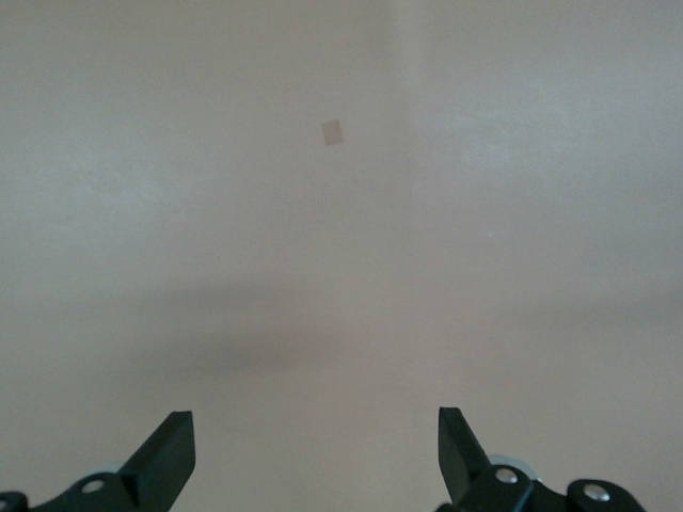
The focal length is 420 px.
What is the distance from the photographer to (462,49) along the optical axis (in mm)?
509

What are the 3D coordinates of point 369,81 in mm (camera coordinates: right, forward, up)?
(31, 519, 225)

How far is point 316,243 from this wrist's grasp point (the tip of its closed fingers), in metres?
0.397

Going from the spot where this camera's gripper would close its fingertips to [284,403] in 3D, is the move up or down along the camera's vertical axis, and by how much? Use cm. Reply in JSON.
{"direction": "down", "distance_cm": 14.1}

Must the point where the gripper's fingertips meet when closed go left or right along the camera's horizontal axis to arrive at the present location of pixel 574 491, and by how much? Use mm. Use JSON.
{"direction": "right", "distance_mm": 65}

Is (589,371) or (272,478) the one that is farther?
(272,478)

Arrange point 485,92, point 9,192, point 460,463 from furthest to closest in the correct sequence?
point 9,192 → point 485,92 → point 460,463

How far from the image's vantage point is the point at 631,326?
21.61 inches

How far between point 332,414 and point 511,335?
10.68 inches

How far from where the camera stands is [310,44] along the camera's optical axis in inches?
20.28

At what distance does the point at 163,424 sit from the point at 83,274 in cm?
52.8

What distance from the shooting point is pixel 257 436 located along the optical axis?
59.4cm

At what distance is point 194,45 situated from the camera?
0.521 metres

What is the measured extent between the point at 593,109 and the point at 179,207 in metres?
0.546

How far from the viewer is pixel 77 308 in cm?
57.8

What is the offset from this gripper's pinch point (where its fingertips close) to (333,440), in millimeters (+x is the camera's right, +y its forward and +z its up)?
(-6, 426, -195)

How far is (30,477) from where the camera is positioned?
2.025ft

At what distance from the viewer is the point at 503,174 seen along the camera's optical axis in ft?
1.732

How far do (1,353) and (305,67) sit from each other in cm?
58.8

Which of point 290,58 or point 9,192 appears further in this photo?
point 9,192

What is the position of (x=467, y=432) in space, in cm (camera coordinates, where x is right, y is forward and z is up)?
(3.9, 12.9, -5.4)

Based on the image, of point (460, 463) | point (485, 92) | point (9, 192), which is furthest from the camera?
point (9, 192)

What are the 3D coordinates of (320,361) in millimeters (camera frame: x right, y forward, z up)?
(-33, 574, -139)

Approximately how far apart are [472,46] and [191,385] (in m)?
0.587

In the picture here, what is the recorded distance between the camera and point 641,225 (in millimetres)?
529

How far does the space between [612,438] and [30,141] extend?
2.926ft
